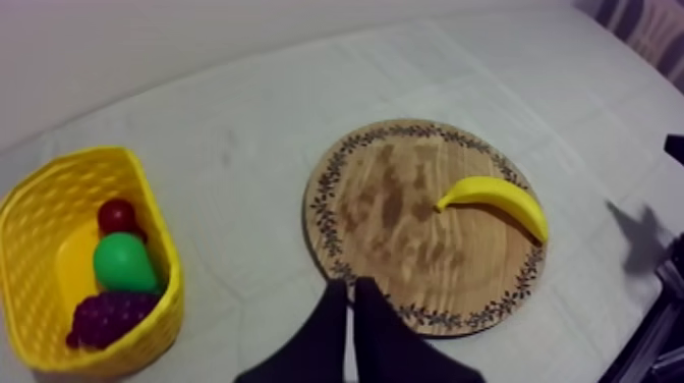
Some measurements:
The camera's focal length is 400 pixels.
Seen from the camera, the point at [247, 42] lies at a depth of 61.3 cm.
Along the camera's viewing axis, the point at [457, 53] is 69.0 cm out.
From the point at [457, 53] to the point at [528, 167] it is 28.1 cm.
The camera is separated from the point at [36, 303] by 30.9 cm.
The image puts the point at [450, 146] at a depth of 53.0 cm.
Seen from the camera, the point at [174, 77] lies at a depth of 57.8 cm.
